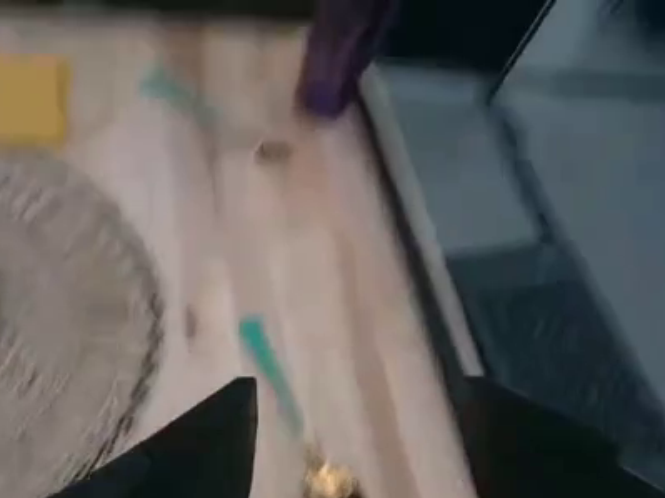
**Tell me how much farther the gripper must advance to line up with the spoon located at (329, 483).**
25.4 centimetres

**in gripper-cam coordinates, is the spoon located at (329, 483) an up move or a down move?**
Down

